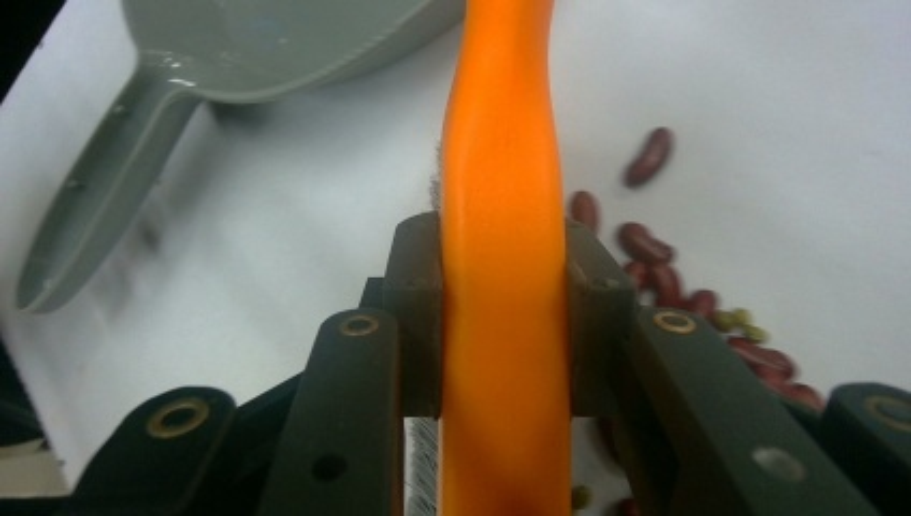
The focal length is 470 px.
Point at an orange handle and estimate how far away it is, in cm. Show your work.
Pixel: (503, 446)
Edge pixels: (443, 258), (564, 258)
Span in the image = 564 - 443 = 121 px
Real span ≈ 1.8 cm
Distance from the camera = focal length × real span / span in the image = 470 × 1.8 / 121 = 7.0 cm
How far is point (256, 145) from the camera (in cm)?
18.9
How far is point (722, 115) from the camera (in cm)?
12.3
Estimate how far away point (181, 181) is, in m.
0.204
